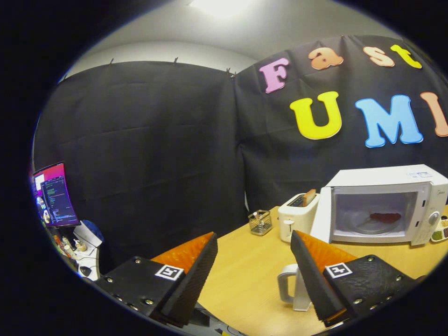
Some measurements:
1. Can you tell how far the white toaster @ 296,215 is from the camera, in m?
Around 0.403 meters
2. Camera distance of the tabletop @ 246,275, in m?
Around 0.332 meters
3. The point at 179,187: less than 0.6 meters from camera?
Nope
